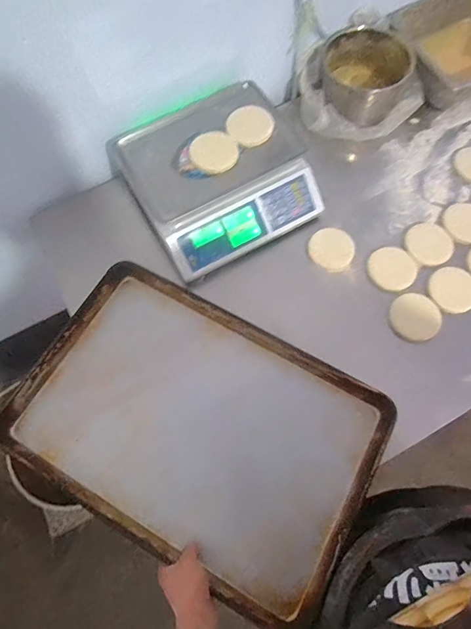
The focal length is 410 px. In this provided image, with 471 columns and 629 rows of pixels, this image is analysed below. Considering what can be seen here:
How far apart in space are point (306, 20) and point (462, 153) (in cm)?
44.7

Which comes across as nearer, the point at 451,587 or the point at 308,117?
the point at 451,587

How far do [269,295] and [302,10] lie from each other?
583mm

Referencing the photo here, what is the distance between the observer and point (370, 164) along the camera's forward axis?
3.078 ft

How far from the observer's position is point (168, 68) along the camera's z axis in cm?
95.2

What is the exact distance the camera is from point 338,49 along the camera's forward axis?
975mm

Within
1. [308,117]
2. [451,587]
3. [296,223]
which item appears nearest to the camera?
[451,587]

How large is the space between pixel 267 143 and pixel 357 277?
0.326 meters

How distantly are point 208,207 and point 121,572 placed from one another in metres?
1.345

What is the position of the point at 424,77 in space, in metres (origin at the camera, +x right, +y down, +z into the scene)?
(0.437, -0.547, 0.945)

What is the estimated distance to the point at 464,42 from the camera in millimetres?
1070

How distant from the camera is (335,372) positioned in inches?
29.18

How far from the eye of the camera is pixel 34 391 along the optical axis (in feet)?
2.476

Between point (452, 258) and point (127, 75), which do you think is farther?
point (127, 75)

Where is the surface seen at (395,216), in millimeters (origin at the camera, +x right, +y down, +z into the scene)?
(345, -212, 883)

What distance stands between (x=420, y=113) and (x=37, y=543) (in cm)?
184.5

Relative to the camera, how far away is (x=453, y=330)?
0.853 metres

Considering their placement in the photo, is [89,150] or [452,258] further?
[89,150]

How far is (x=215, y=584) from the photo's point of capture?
627mm

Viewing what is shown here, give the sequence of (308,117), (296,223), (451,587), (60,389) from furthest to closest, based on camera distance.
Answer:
(308,117), (296,223), (60,389), (451,587)

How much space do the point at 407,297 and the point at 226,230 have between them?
0.385 m

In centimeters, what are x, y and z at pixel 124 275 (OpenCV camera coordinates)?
(-22.1, -7.8, 81.5)

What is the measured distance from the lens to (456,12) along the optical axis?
1.039 m
